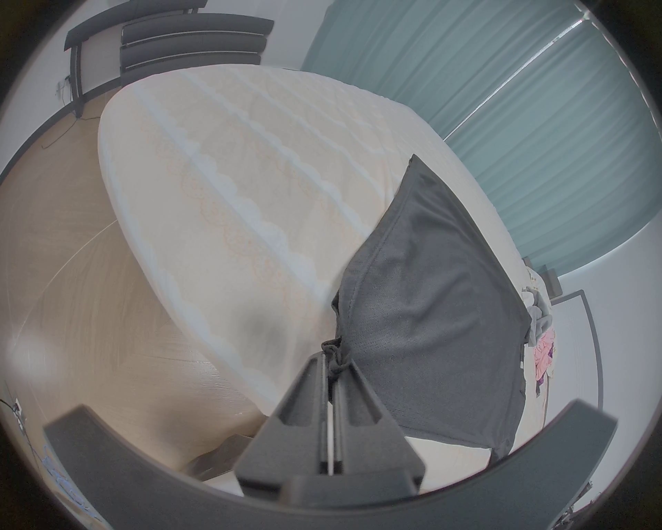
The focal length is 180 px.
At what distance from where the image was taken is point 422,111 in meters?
1.07

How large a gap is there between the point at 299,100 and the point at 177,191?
259 millimetres

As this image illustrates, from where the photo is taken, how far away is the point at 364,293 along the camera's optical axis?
134mm

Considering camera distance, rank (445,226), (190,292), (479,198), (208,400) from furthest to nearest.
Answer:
(479,198)
(208,400)
(445,226)
(190,292)

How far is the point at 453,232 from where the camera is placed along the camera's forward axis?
0.869 feet

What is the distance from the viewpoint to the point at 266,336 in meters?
0.10

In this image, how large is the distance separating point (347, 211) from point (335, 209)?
0.01 m

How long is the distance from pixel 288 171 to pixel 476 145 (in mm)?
1666

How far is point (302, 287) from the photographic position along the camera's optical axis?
12.1cm

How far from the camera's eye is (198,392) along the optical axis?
1.087ft

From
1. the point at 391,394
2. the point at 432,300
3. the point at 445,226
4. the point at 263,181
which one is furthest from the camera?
the point at 445,226

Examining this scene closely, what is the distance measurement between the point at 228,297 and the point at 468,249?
36.0 centimetres

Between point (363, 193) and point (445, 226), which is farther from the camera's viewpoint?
point (445, 226)

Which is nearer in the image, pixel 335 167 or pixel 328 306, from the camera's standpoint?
pixel 328 306

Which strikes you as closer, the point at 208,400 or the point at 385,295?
the point at 385,295

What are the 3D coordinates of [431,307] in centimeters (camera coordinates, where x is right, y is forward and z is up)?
(10.5, 16.7, -4.4)

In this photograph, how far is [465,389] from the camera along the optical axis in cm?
14.8

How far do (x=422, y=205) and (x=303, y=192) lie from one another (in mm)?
176

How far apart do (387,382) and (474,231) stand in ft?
1.21

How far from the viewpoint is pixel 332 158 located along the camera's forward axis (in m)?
0.19

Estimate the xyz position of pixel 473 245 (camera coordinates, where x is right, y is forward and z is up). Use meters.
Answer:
(0.288, 0.298, 0.038)

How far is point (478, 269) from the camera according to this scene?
272mm

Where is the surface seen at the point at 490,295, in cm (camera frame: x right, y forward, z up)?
(29.5, 25.9, -5.7)
